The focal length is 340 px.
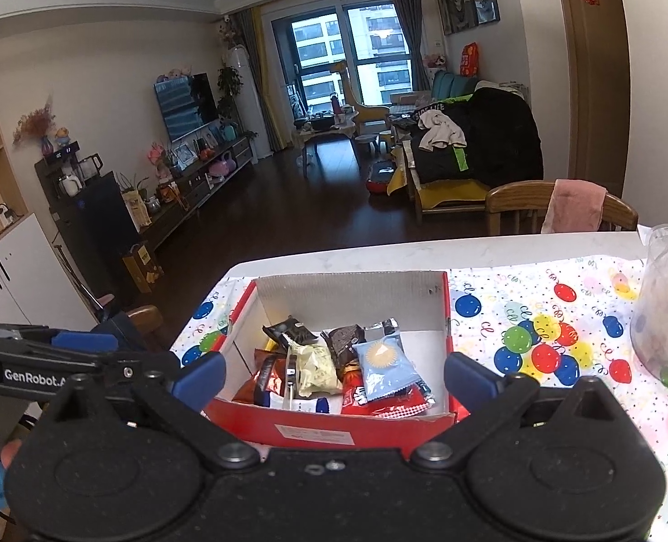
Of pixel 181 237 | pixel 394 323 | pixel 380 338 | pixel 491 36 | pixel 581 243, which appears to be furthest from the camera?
pixel 181 237

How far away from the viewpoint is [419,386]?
386 mm

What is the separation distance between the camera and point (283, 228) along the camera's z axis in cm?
257.9

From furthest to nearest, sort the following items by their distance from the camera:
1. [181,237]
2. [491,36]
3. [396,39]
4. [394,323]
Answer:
[396,39] → [181,237] → [491,36] → [394,323]

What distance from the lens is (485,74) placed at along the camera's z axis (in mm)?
2324

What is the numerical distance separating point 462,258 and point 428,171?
1418 millimetres

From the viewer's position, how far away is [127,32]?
2.226 meters

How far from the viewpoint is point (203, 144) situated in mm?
3627

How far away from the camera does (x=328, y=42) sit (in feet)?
13.432

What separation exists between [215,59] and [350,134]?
2407 millimetres

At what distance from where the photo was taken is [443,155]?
1782 mm

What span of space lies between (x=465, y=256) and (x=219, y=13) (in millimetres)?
4827

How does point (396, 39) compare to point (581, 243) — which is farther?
point (396, 39)

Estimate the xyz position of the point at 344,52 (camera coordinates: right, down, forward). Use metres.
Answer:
(0.145, -3.145, 4.134)

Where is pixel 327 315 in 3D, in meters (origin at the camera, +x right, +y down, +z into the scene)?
(-0.010, 0.066, 0.504)

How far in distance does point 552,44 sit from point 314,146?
3458mm

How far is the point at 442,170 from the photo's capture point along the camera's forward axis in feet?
6.053

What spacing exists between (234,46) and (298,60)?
39.33 inches

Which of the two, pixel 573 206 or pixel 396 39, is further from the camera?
pixel 396 39

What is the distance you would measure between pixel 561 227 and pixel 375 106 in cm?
409.3

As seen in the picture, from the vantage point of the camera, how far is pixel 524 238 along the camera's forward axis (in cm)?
61.4

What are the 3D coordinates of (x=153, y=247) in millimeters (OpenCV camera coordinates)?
(-1424, -187, 2395)

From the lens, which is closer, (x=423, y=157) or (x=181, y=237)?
(x=423, y=157)
